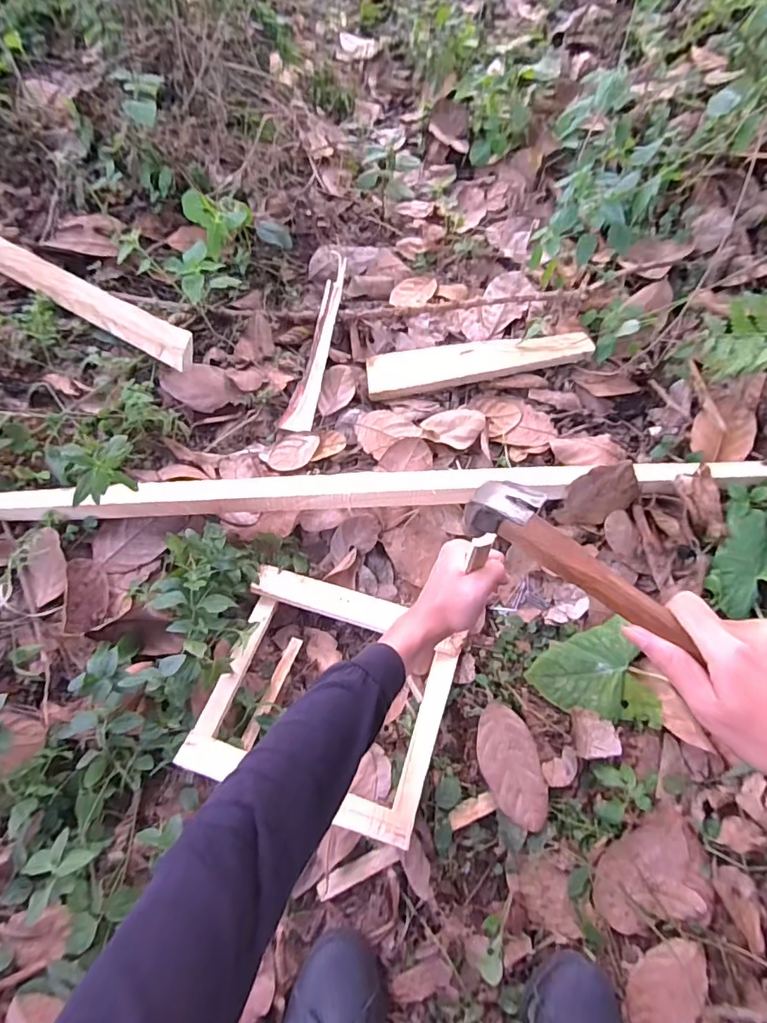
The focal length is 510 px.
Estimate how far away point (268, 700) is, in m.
0.64
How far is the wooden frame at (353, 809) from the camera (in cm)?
61.3
